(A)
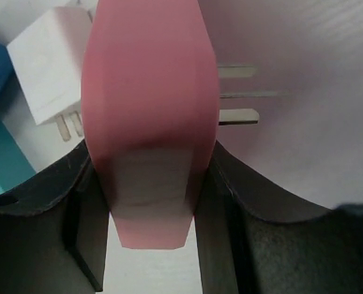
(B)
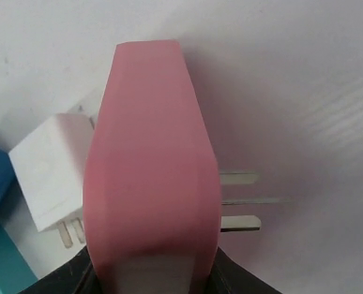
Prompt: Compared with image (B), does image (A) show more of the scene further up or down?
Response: down

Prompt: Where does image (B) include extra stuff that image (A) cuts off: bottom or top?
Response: top

